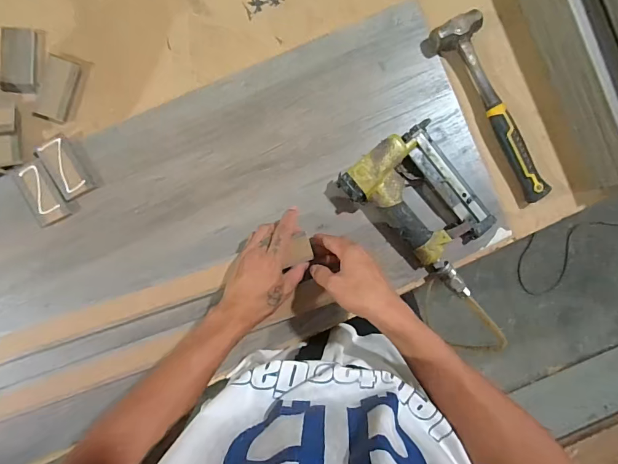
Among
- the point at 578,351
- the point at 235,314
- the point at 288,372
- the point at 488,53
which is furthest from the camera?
the point at 578,351

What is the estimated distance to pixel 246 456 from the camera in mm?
295

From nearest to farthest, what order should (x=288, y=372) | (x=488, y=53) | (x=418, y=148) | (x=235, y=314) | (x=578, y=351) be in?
(x=288, y=372), (x=235, y=314), (x=418, y=148), (x=488, y=53), (x=578, y=351)

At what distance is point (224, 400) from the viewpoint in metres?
0.359

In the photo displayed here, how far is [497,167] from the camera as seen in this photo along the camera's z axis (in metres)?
0.532

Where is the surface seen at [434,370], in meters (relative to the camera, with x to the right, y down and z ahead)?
(0.132, 0.145, 0.375)

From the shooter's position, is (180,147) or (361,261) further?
(180,147)

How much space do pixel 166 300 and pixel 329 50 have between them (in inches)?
16.48

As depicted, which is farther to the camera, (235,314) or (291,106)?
(291,106)

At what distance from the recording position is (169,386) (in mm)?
398

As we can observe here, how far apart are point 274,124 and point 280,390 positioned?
1.141ft

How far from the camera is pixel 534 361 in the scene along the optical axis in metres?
1.500

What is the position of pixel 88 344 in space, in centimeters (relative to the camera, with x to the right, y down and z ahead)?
(-30.3, 15.7, 52.4)

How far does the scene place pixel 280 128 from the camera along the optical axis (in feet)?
1.737

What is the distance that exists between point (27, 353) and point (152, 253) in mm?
217

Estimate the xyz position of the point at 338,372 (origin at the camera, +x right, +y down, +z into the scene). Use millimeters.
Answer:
(31, 143, 368)

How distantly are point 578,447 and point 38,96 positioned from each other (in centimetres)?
161.9

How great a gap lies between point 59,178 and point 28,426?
347 millimetres

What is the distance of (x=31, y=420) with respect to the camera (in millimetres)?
528

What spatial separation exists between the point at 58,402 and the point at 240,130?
46.0 cm

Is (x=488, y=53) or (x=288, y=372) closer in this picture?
(x=288, y=372)

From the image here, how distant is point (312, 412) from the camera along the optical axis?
0.326 metres

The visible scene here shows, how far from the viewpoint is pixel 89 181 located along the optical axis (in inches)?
20.56
